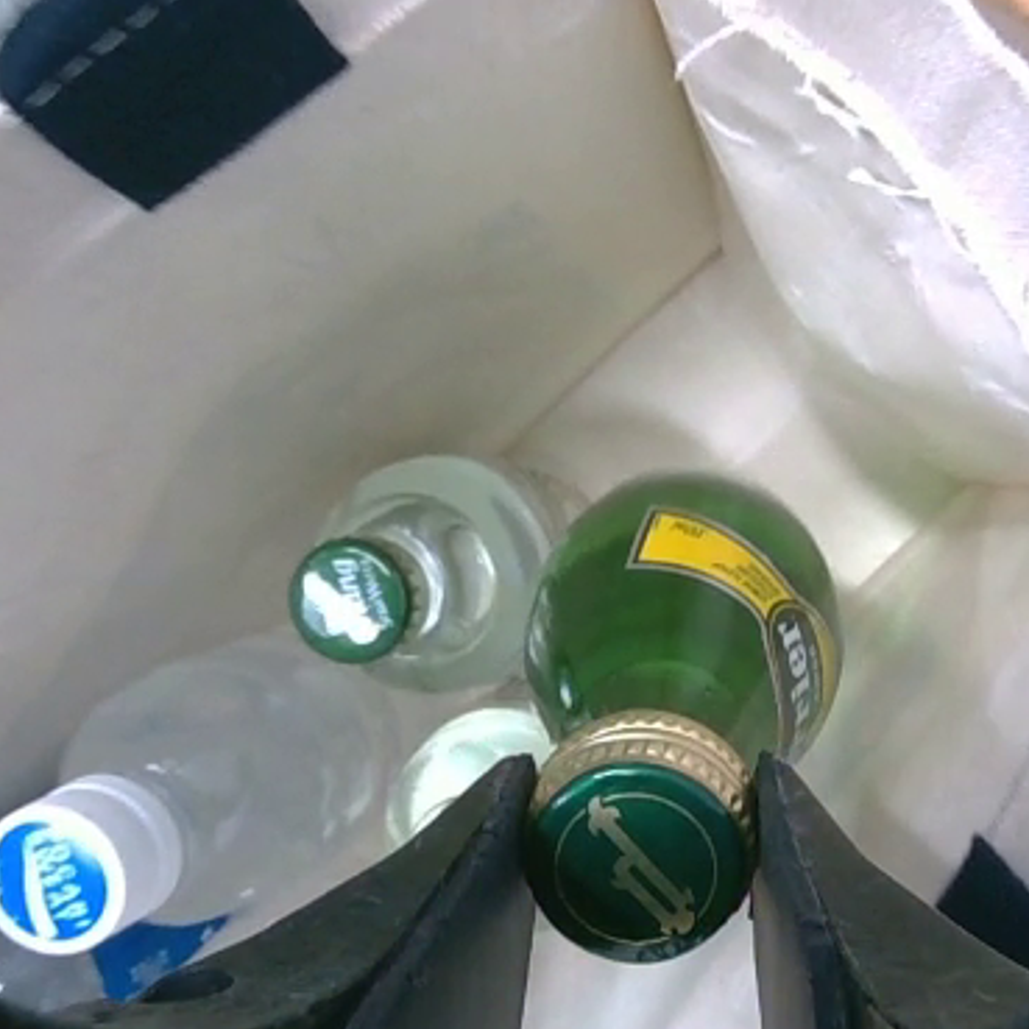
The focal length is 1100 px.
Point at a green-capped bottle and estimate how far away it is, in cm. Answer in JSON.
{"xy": [681, 651], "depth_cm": 16.8}
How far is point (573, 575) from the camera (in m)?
0.189
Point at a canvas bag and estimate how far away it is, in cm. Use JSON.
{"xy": [782, 235], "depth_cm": 20.6}
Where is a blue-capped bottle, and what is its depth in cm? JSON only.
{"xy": [230, 779], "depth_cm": 24.8}
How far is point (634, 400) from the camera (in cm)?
38.8
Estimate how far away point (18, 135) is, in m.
0.142
